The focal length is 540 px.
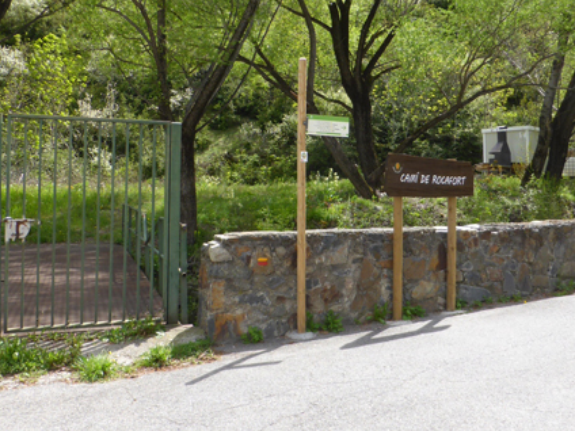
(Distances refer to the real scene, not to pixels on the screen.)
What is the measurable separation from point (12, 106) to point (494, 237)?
41.0 ft

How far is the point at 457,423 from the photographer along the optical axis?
360cm

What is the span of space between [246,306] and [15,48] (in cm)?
1819

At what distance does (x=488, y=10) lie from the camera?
1027cm

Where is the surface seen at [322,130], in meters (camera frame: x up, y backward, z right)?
(0.86, -5.50, 0.36)

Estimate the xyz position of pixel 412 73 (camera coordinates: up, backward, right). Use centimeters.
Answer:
(306, -1141, 271)

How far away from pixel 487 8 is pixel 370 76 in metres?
3.29

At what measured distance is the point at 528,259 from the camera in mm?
7154

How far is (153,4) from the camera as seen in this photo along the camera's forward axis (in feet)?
31.6

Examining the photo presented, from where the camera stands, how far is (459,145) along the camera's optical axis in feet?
69.2

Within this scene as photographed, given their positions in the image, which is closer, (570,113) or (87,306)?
(87,306)

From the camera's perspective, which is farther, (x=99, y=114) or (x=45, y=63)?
(x=99, y=114)

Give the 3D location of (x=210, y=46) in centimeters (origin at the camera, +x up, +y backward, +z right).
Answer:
(283, -921, -127)

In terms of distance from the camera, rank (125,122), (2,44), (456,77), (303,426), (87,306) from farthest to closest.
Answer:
(2,44), (456,77), (87,306), (125,122), (303,426)

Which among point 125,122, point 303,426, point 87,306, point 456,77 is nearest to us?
point 303,426

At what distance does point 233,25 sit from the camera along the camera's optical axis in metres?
9.55

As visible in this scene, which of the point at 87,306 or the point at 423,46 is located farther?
the point at 423,46

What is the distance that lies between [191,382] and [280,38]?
31.6 feet

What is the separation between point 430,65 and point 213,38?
15.8 feet

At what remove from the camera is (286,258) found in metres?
5.65

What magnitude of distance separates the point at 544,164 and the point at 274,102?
1274 centimetres

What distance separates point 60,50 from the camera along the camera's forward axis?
553 inches

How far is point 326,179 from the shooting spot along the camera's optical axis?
46.9 ft
